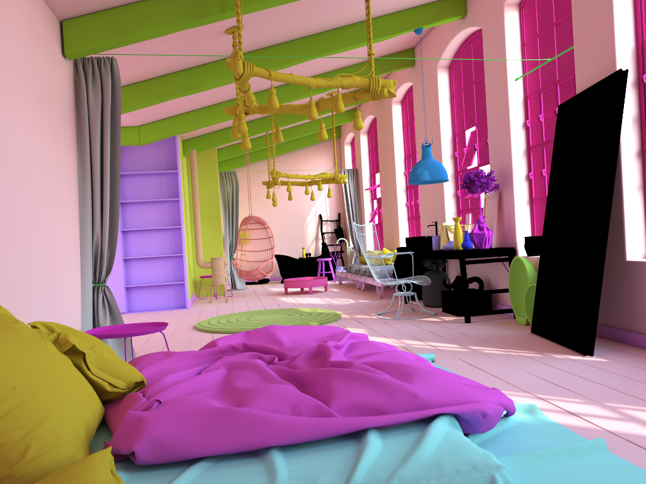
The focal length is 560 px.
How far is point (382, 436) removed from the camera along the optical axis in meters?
2.24

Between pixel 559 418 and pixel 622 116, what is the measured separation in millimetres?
2883

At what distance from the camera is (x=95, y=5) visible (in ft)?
14.7

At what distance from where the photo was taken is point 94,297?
484 centimetres

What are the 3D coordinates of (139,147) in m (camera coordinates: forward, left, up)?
(9.52, 3.13, 1.72)

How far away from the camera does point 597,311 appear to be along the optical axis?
4.32 meters

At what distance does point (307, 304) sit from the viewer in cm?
904

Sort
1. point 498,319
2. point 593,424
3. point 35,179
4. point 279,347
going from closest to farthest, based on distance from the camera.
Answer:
point 593,424
point 279,347
point 35,179
point 498,319

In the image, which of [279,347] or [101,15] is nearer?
[279,347]

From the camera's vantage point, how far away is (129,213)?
31.2 ft

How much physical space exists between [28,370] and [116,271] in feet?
24.9

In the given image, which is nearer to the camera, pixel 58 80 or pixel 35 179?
pixel 35 179

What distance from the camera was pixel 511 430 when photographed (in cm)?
284

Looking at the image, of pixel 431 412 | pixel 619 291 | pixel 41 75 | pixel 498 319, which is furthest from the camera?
pixel 498 319

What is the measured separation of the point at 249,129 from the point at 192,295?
3.38 meters

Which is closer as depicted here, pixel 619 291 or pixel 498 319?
pixel 619 291

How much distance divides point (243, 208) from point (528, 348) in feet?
36.4

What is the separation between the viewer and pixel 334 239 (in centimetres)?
1542

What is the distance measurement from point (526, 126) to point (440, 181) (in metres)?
1.39

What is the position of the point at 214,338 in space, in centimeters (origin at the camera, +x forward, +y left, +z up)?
(623, 121, -101)

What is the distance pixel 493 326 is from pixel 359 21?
13.3ft

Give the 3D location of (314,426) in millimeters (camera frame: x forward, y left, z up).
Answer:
(2135, 33, -682)

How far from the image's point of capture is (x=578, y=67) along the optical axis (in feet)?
16.8
